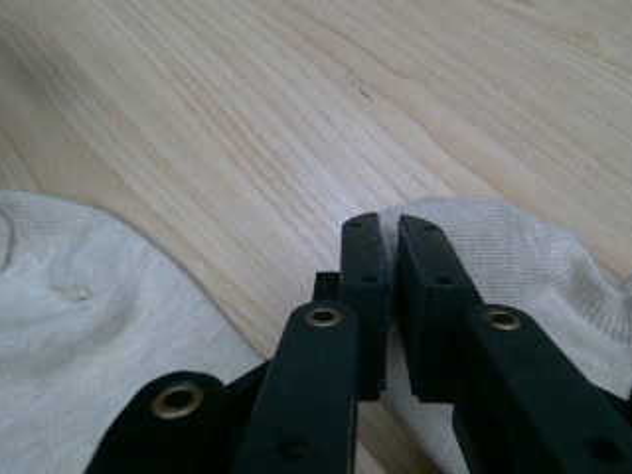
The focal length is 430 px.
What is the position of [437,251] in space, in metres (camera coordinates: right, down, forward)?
(0.025, 0.003, 0.087)

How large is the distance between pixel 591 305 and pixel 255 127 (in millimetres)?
127

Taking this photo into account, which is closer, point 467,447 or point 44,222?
point 467,447

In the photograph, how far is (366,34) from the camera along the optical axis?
0.20 m

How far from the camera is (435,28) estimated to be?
0.20 m

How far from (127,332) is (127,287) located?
0.044 feet

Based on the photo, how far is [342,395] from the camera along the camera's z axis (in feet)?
0.18

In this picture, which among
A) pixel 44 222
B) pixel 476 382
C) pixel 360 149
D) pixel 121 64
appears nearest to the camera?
pixel 476 382

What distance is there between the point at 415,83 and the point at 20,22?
6.93 inches

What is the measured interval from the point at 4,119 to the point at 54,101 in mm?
18

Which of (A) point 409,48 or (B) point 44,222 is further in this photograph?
(A) point 409,48

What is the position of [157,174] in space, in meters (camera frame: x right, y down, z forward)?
(-0.055, -0.022, 0.155)

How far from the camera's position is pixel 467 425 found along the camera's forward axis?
0.225 ft

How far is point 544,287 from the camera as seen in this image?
4.45 inches

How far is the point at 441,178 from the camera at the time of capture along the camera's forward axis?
15.3 centimetres

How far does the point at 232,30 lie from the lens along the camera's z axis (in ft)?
0.65

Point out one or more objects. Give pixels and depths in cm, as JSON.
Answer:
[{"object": "ribbed cuff", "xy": [567, 275], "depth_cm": 11.3}]

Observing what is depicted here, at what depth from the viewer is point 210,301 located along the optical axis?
0.13 m
